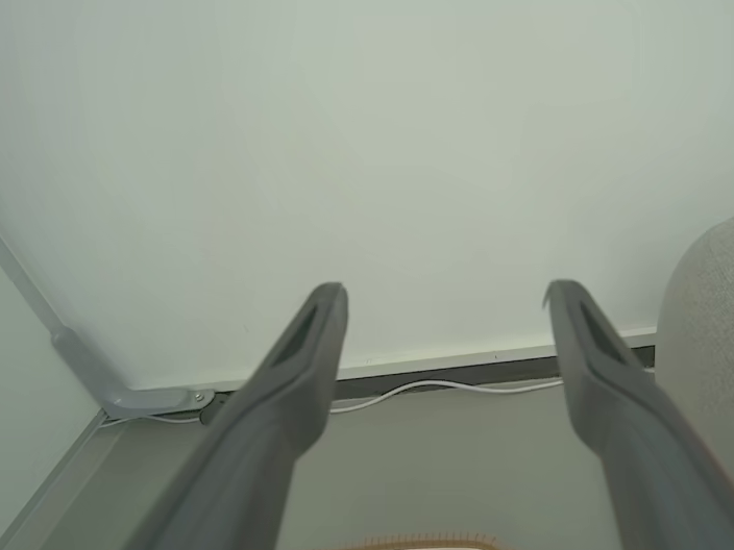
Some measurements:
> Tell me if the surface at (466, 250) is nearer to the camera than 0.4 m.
no
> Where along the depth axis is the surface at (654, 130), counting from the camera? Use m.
0.514 m
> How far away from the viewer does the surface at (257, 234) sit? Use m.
0.692 m
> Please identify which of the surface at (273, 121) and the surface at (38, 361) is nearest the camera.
the surface at (273, 121)
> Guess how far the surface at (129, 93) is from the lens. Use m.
0.617 m
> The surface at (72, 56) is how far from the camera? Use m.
0.605 m
